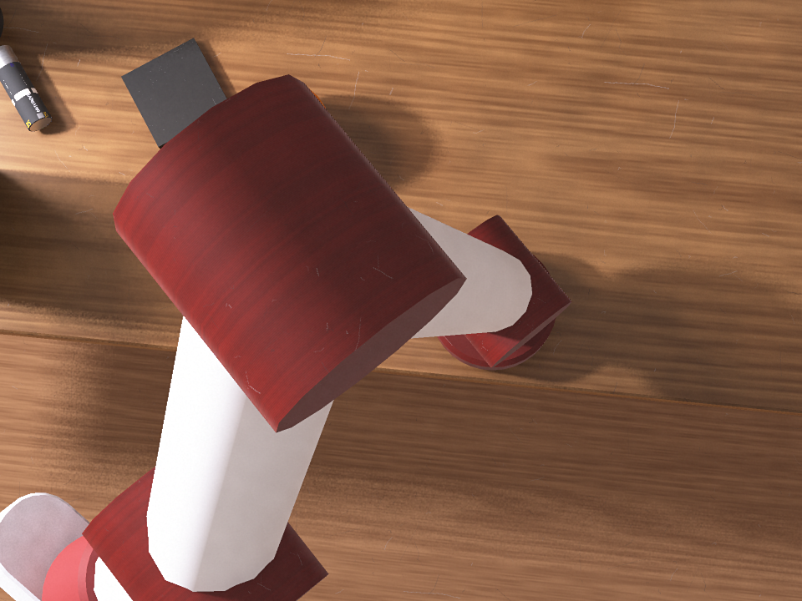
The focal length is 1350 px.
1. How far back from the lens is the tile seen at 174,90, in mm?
Approximately 1083 mm
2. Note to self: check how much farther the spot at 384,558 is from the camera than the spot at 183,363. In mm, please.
Approximately 1390 mm
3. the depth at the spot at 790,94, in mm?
Approximately 1070 mm
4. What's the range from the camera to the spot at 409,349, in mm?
Approximately 1056 mm
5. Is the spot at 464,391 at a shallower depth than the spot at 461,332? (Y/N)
N
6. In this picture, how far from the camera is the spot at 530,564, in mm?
Approximately 1828 mm
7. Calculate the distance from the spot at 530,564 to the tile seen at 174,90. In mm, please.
Approximately 979 mm
